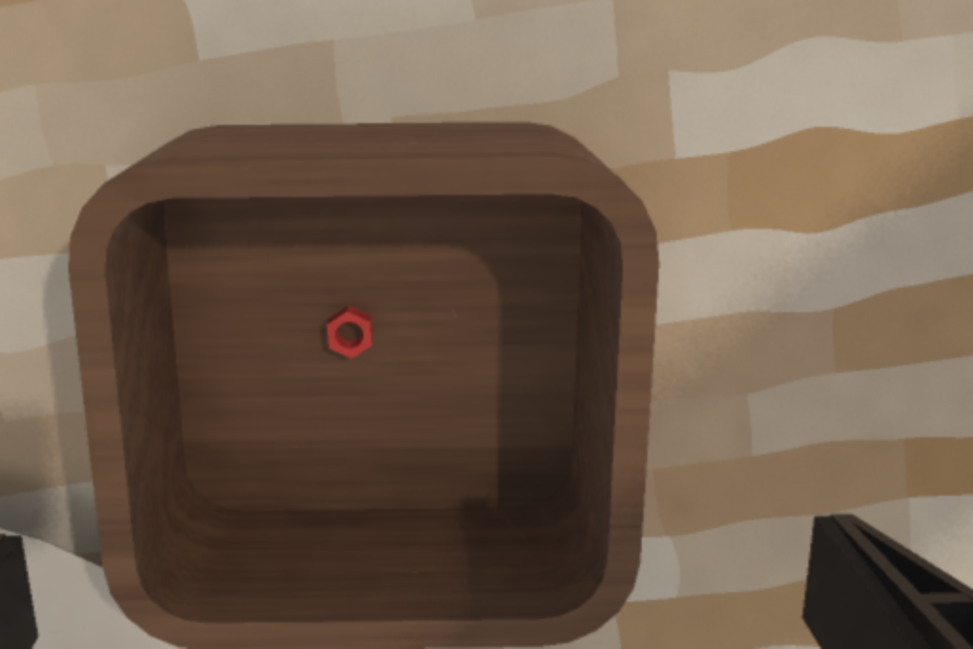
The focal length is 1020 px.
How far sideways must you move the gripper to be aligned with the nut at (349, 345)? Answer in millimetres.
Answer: left: 15 mm
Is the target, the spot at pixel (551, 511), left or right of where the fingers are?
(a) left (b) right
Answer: b
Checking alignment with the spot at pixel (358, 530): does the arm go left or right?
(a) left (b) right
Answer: a
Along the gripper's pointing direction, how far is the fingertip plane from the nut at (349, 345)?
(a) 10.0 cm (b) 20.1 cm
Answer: a
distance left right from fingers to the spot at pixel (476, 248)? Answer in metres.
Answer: right: 0.014 m
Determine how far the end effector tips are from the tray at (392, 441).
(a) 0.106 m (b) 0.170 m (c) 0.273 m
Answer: a
